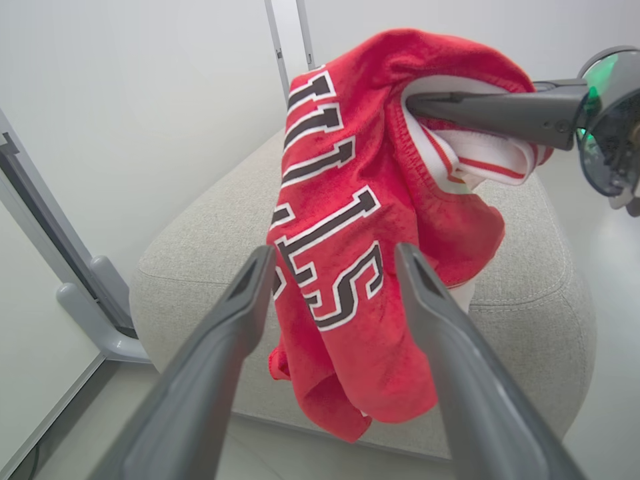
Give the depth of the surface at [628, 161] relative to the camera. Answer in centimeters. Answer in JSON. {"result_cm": 11.4}
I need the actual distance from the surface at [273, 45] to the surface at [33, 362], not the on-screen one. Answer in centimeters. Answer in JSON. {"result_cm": 126.6}
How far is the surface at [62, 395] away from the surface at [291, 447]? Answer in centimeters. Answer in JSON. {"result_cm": 43.1}
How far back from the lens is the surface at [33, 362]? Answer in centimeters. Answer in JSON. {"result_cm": 56.4}
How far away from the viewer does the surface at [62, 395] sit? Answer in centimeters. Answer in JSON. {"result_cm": 60.8}
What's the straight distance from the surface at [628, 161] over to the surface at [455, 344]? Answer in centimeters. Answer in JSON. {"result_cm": 11.5}
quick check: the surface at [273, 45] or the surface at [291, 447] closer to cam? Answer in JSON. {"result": "surface at [291, 447]"}
